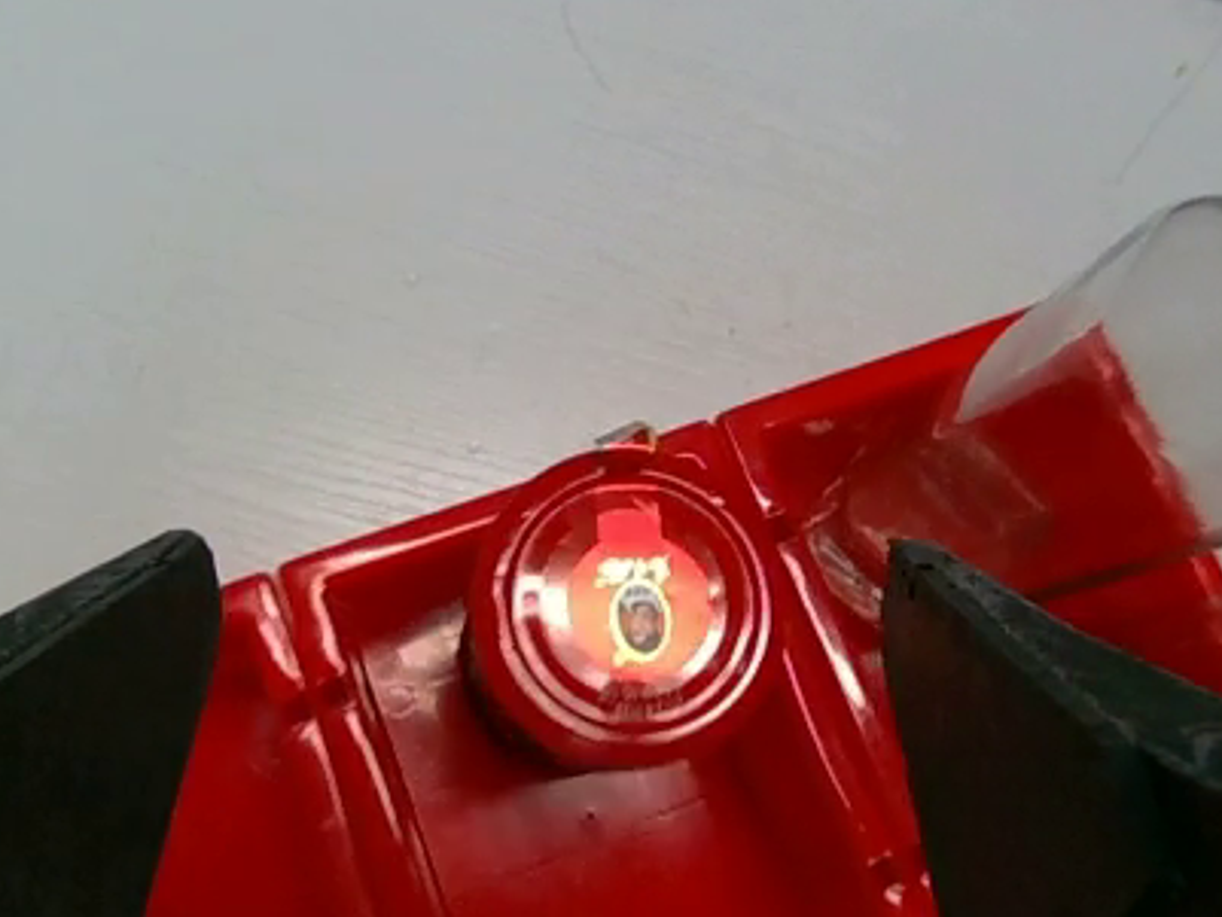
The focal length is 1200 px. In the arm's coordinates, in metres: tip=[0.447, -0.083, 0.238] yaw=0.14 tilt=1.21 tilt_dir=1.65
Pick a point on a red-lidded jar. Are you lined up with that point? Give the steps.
Red-lidded jar: pixel (620, 607)
Going straight down, the gripper lands at: (489, 659)
Offset right in the image: about 0.026 m
Offset up in the image: about 0.011 m
Image right, in the arm's axes = (cos(yaw), sin(yaw)) = (cos(0.14), sin(0.14)) = (0.990, 0.140)
Image up, in the arm's axes = (-sin(yaw), cos(yaw)) = (-0.140, 0.990)
Move = offset right * image right + offset up * image up = 0.026 * (0.990, 0.140) + 0.011 * (-0.140, 0.990) = (0.024, 0.015) m
New position = tip + move = (0.447, -0.083) + (0.024, 0.015) = (0.471, -0.068) m
Distance to move = sqrt(0.024^2 + 0.015^2) = 0.028 m
Lined up (within 0.02 m)? 0.028 >= 0.02, so no
